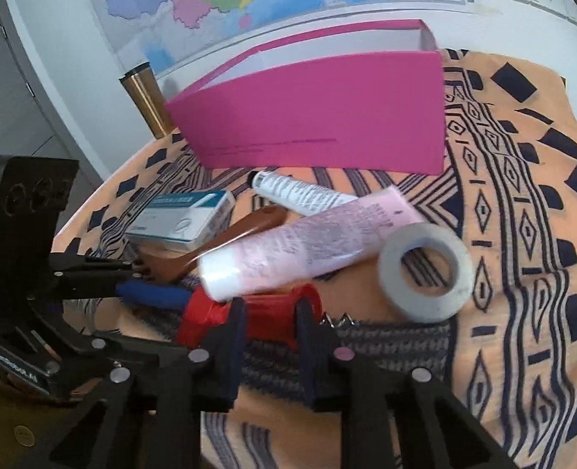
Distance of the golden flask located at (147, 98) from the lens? Estimated at 19 inches.
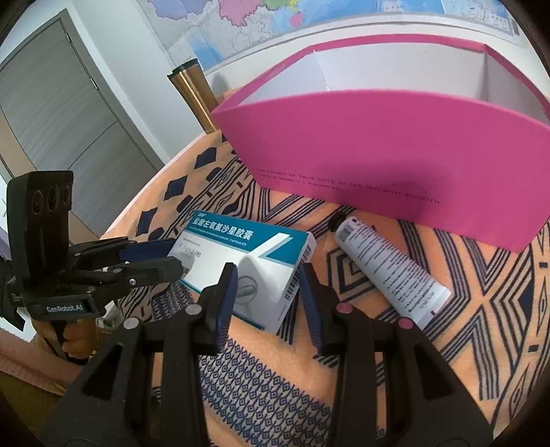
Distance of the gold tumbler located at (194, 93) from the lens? Estimated at 17 inches.
